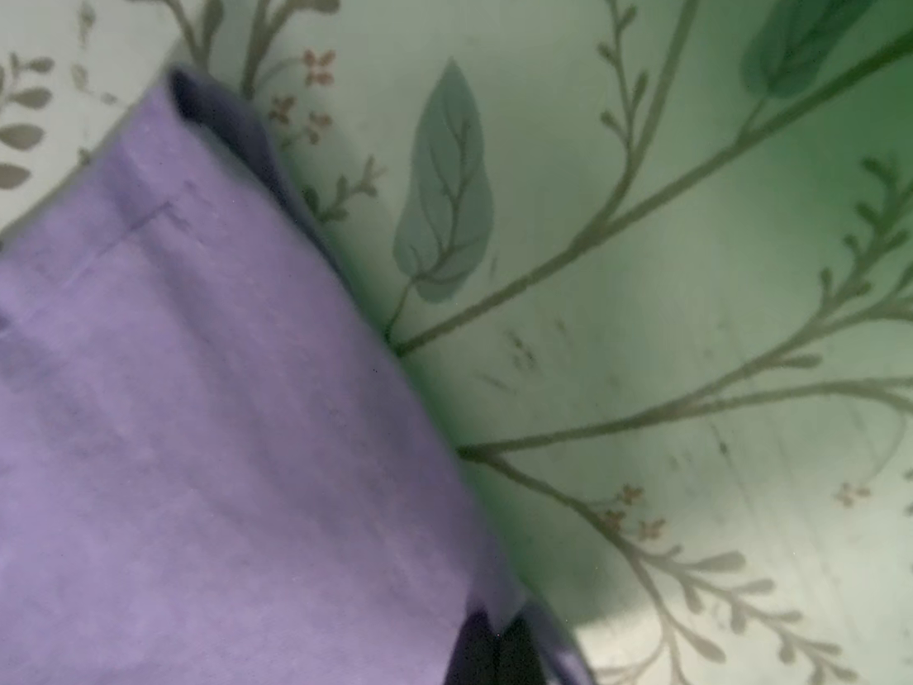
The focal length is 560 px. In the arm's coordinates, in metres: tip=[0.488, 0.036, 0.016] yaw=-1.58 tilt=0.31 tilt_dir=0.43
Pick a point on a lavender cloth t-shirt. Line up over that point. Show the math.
Lavender cloth t-shirt: at (121, 568)
Where the gripper would land: (494, 634)
Error right in the picture ≈ -0.068 m
Error up in the picture ≈ 0.008 m
Picture right, in the arm's axes = (cos(yaw), sin(yaw)) = (cos(-1.58), sin(-1.58)) = (-0.009, -1.000)
Picture up, in the arm's axes = (-sin(yaw), cos(yaw)) = (1.000, -0.009)
Move = error right × picture right + error up × picture up = -0.068 × (-0.009, -1.000) + 0.008 × (1.000, -0.009) = (0.009, 0.068) m
Target = tip + move = (0.488, 0.036) + (0.009, 0.068) = (0.497, 0.104) m
Length of the move = √(0.009² + 0.068²) = 0.069 m
Lined up before the move (within 0.02 m)? 0.069 ≥ 0.02, so no
